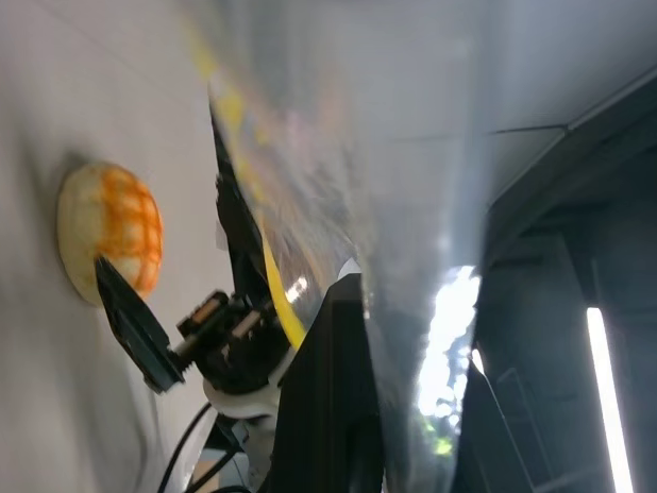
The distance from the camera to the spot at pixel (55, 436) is 8.7 inches.
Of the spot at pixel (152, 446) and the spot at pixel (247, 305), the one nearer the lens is the spot at pixel (247, 305).
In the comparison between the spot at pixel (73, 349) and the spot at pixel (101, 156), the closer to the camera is the spot at pixel (73, 349).
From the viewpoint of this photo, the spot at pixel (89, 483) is 9.7 inches away.
